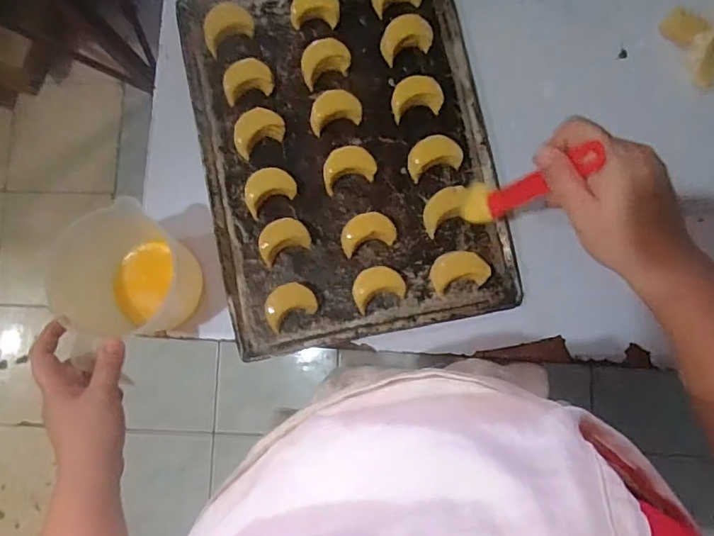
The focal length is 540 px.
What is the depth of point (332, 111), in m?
0.624
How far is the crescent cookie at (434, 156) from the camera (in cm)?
62.7
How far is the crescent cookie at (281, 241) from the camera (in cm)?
61.8
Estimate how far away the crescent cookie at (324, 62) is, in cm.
64.6
